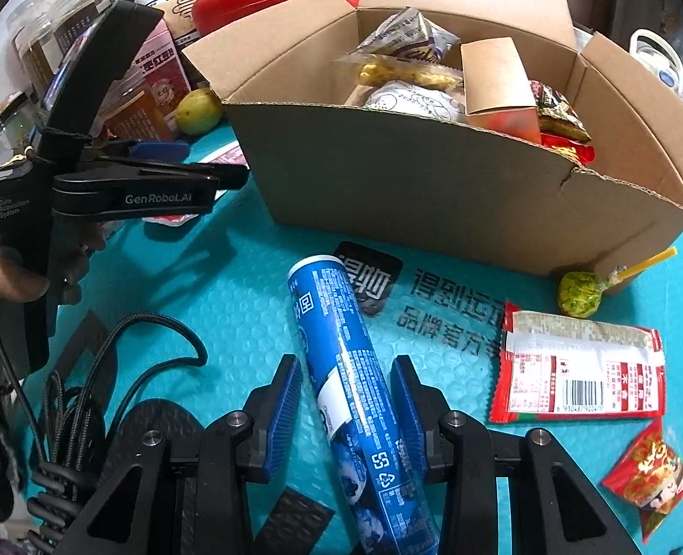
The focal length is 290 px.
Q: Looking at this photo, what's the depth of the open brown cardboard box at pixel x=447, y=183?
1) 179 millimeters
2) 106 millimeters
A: 2
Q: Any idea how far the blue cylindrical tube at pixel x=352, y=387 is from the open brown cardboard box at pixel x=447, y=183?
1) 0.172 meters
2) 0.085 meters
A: 2
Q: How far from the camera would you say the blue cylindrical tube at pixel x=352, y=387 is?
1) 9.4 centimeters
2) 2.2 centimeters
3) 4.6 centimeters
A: 1
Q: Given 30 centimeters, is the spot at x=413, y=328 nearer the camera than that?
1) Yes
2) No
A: 1
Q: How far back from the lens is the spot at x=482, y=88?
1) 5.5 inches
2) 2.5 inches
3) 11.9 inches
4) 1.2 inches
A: 1
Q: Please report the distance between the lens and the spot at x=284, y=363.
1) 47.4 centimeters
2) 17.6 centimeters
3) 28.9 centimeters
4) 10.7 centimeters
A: 4
